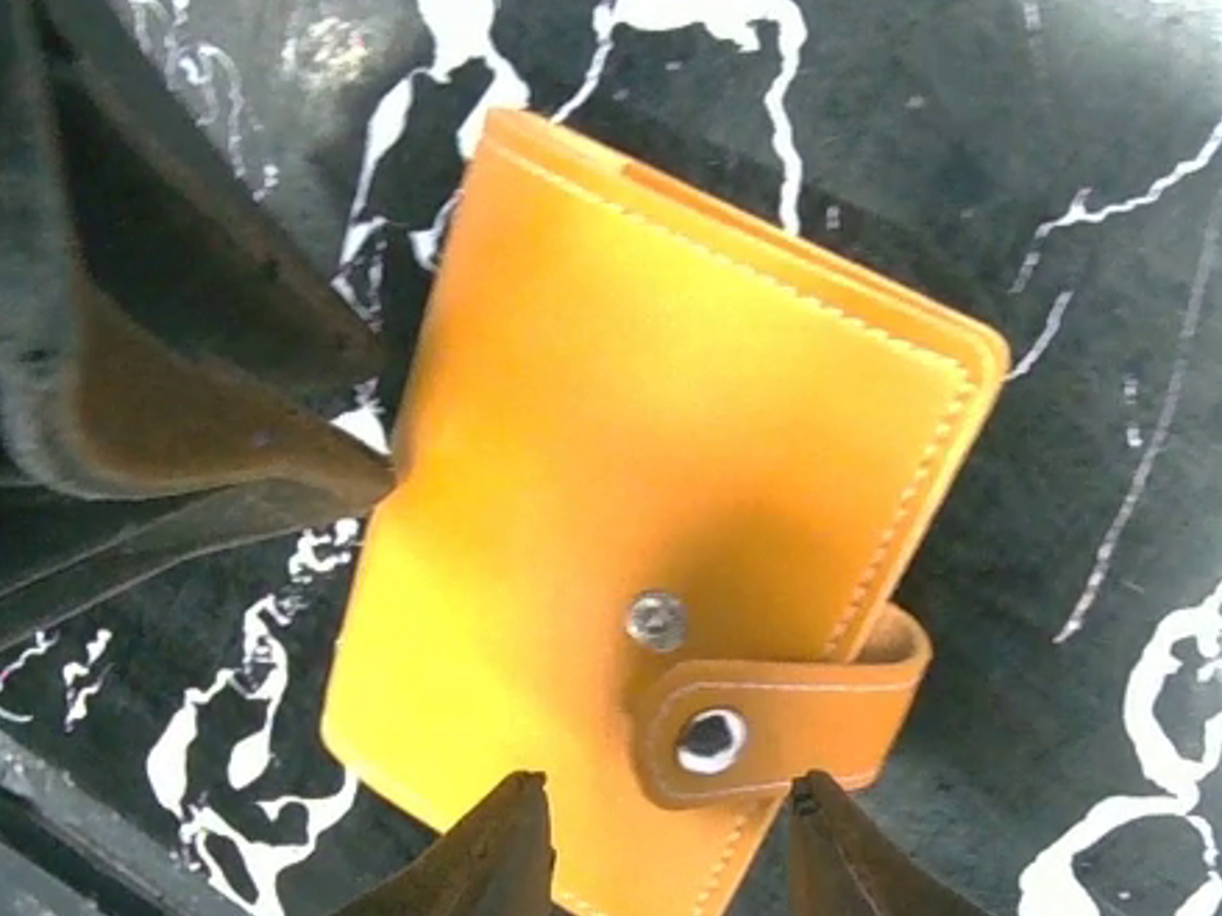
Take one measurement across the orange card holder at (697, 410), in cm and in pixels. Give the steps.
Real size ≈ 10.5 cm
Opposite edges: (559, 904), (753, 218)
Size in pixels = √((753 - 559)² + (904 - 218)²) = 713 px
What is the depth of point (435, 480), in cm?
17.3
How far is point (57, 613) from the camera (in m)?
0.147
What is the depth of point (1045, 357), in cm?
15.8
